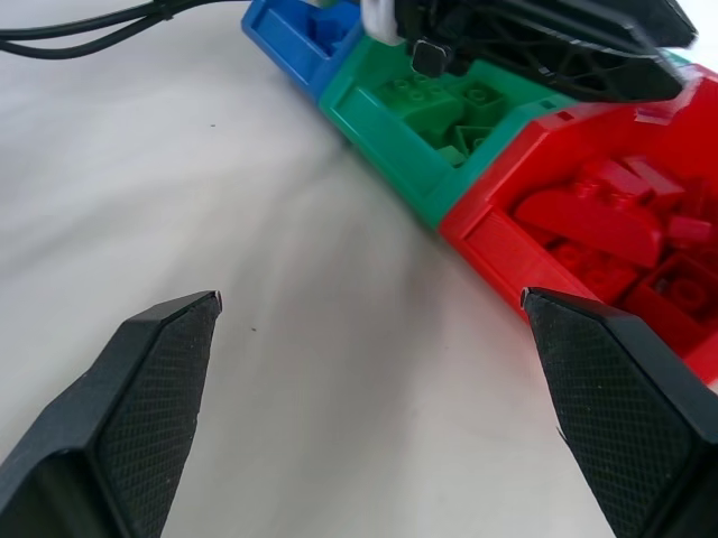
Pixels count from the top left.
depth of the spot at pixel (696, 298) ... 7.8 in
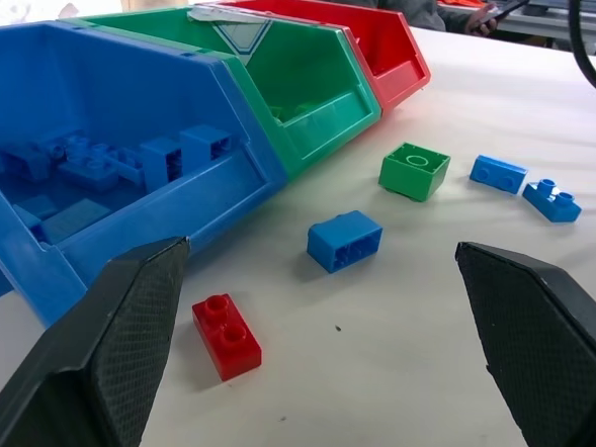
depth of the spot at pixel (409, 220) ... 9.0 in
